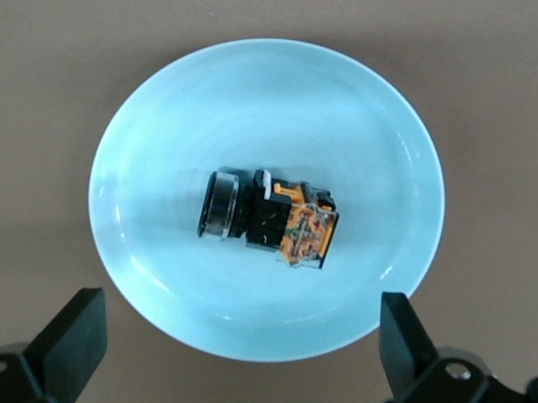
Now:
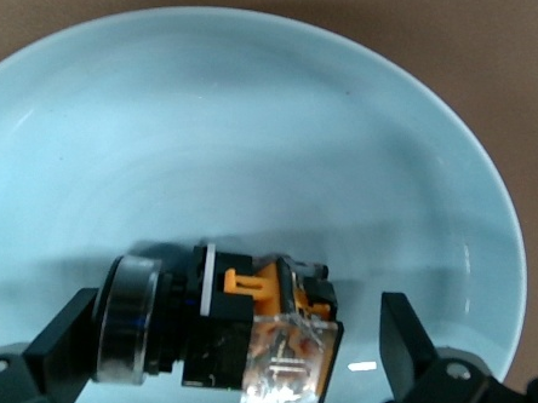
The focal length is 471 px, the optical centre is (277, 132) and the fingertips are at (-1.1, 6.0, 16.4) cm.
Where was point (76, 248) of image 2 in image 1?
[187, 170]
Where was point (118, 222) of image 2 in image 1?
[212, 157]
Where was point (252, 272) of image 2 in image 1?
[288, 188]
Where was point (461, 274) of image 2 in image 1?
[410, 199]
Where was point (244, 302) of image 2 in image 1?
[286, 198]
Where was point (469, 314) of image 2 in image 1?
[414, 216]
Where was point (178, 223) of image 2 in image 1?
[247, 158]
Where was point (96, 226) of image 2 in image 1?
[200, 159]
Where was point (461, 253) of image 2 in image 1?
[411, 187]
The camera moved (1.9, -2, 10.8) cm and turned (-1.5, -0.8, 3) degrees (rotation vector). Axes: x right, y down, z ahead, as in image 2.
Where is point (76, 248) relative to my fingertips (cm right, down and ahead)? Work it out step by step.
In image 1: (187, 170)
Lens distortion: small
Corrected for the turn = (187, 170) rotated by (1.5, 0.8, -3) degrees = (196, 162)
Disparity in x = 196 - 76 = 120 px
Pixels from centre = 196 - 277 = -81 px
Depth = (focal length × move right - pixels from centre × move ahead) / disparity = (471 × 1.9 - (-81) × 10.8) / 120 = (894.9 - (-874.8)) / 120 = 1769.7 / 120 = 14.7 cm
Right of the camera = (x - centre x) × depth / focal length = (76 - 277) × 14.7 / 471 = -6.3 cm
Down from the camera = (y - centre y) × depth / focal length = (248 - 132) × 14.7 / 471 = 3.6 cm
From the fingertips = (right, down, depth) - fingertips = (-6.3, 3.6, 14.7) - (-1.1, 6.0, 16.4) = (-5.2, -2.4, -1.7) cm
Between the fingers? no
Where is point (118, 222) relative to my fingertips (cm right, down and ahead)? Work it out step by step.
In image 1: (212, 157)
Lens distortion: small
Corrected for the turn = (212, 157) rotated by (1.5, 0.8, -3) degrees = (220, 148)
Disparity in x = 220 - 118 = 102 px
Pixels from centre = 220 - 277 = -57 px
Depth = (focal length × move right - pixels from centre × move ahead) / disparity = (471 × 1.9 - (-57) × 10.8) / 102 = (894.9 - (-615.6)) / 102 = 1510.5 / 102 = 14.8 cm
Right of the camera = (x - centre x) × depth / focal length = (118 - 277) × 14.8 / 471 = -5.0 cm
Down from the camera = (y - centre y) × depth / focal length = (222 - 132) × 14.8 / 471 = 2.8 cm
From the fingertips = (right, down, depth) - fingertips = (-5.0, 2.8, 14.8) - (-1.1, 6.0, 16.4) = (-3.9, -3.2, -1.6) cm
Between the fingers? no
